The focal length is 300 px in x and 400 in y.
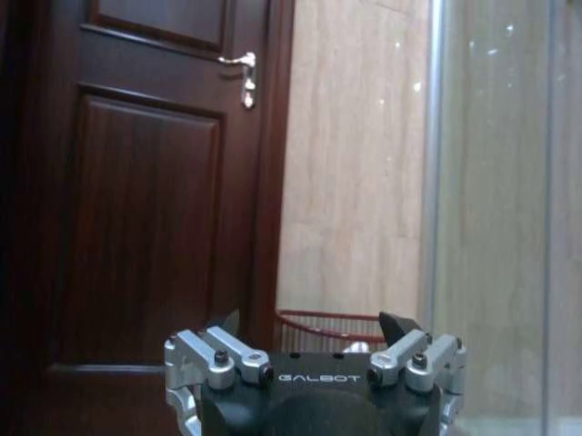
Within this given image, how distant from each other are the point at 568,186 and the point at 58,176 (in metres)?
1.245

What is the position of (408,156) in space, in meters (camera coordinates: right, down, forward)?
(0.369, -0.161, 0.984)

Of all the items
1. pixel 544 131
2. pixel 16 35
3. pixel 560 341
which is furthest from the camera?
pixel 16 35

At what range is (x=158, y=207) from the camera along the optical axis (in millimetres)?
885

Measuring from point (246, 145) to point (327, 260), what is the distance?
1.232 ft

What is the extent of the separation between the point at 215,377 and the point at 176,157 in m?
0.861

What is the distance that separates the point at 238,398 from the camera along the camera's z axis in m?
0.126

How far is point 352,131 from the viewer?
942mm

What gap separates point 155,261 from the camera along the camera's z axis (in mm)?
880

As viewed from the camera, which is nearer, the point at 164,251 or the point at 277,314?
the point at 277,314

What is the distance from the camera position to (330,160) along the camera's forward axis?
0.920 metres

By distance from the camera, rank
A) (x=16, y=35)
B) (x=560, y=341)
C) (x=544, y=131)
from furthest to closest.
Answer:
(x=16, y=35) → (x=544, y=131) → (x=560, y=341)

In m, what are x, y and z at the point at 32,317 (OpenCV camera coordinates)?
(-0.724, 0.197, 0.800)

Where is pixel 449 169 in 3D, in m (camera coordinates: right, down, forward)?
(0.476, -0.122, 0.928)

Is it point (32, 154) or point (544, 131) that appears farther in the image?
point (32, 154)

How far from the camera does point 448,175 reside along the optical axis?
931 mm

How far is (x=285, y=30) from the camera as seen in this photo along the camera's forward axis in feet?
2.917

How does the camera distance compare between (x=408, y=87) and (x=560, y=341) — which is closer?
(x=560, y=341)

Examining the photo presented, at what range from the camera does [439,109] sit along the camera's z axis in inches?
38.57

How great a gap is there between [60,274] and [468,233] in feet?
3.771

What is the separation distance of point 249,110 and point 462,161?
2.175 feet

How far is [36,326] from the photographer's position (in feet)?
2.636

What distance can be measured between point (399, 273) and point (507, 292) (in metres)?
0.298
